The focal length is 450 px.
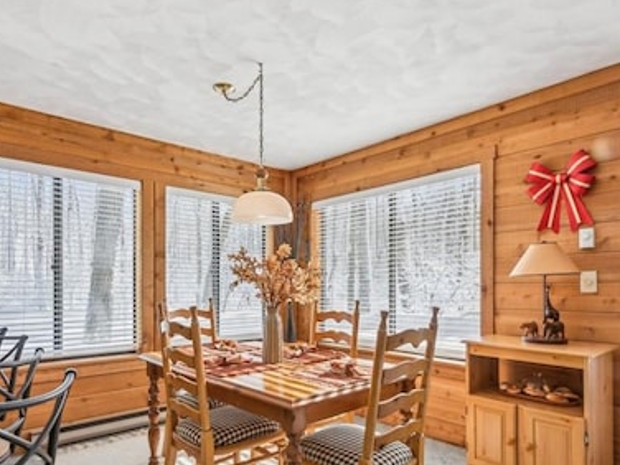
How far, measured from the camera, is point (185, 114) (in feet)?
11.7

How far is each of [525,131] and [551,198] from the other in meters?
0.54

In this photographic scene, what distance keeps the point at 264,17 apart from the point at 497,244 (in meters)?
2.21

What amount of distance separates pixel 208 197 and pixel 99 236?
3.72 ft

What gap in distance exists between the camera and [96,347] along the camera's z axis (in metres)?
3.59

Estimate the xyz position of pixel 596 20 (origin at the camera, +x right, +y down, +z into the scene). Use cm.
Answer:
(144, -105, 246)

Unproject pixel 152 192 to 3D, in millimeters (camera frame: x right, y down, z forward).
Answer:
(-1434, -346, 4055)

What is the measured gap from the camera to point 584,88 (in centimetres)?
302

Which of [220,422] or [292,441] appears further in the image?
[220,422]

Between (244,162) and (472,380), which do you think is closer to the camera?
(472,380)

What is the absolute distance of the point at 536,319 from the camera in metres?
3.05

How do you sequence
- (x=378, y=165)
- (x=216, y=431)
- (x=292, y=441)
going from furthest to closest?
1. (x=378, y=165)
2. (x=216, y=431)
3. (x=292, y=441)

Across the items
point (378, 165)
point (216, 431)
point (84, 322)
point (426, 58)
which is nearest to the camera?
point (216, 431)

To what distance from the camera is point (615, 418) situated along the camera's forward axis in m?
2.64

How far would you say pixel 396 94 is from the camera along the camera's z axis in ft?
10.8

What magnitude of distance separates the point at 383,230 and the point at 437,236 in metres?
0.60

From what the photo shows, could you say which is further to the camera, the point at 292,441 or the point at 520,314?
the point at 520,314

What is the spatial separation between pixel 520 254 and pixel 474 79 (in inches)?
48.0

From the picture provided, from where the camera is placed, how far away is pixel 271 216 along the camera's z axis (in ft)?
8.54

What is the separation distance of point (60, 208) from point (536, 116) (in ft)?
11.9

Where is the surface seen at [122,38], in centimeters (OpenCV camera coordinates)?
(-103, -104, 253)

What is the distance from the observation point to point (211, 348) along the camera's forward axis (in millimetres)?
2909

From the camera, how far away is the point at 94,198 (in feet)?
12.3
